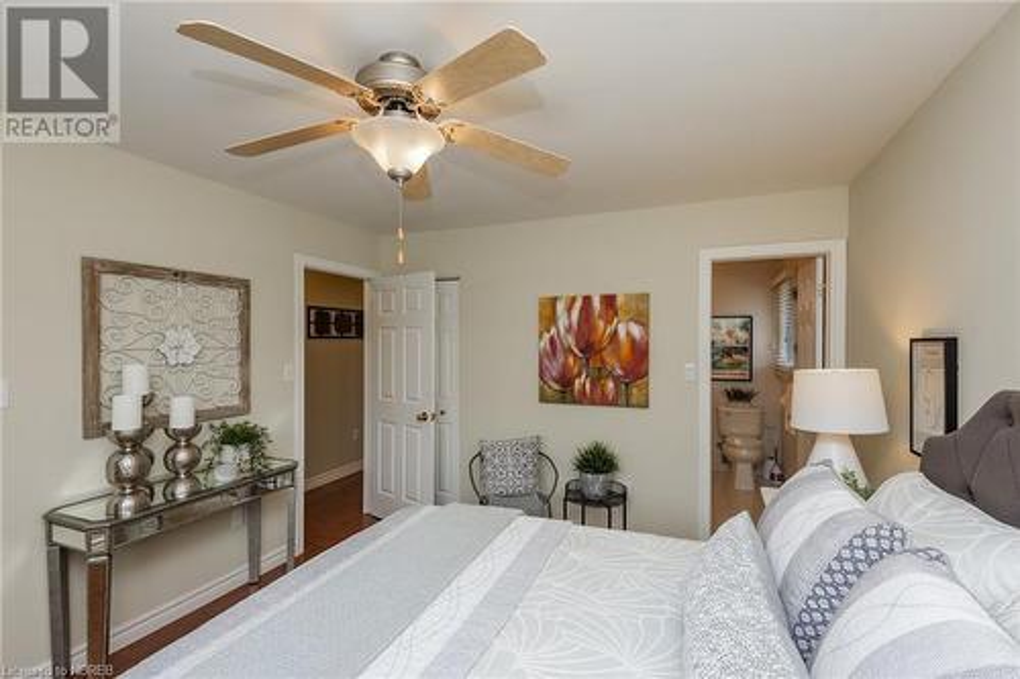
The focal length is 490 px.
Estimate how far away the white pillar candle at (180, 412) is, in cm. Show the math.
Edge pixels: (181, 395), (181, 429)
Actual span ≈ 16.6 cm
Span in the image = 429 − 395 = 34 px
Depth = focal length × actual span / span in the image = 490 × 16.6 / 34 = 239.2 cm
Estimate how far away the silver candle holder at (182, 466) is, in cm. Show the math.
Edge pixels: (181, 428), (181, 500)
Actual span ≈ 35.7 cm
Span in the image = 500 − 428 = 72 px
Depth = focal length × actual span / span in the image = 490 × 35.7 / 72 = 243.0 cm
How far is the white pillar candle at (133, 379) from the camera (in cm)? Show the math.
Edge pixels: (136, 362), (136, 396)
Actual span ≈ 15.8 cm
Span in the image = 396 − 362 = 34 px
Depth = focal length × actual span / span in the image = 490 × 15.8 / 34 = 227.7 cm
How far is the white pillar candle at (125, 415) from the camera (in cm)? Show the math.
Edge pixels: (126, 393), (126, 432)
Actual span ≈ 17.0 cm
Span in the image = 432 − 393 = 39 px
Depth = focal length × actual span / span in the image = 490 × 17.0 / 39 = 213.6 cm
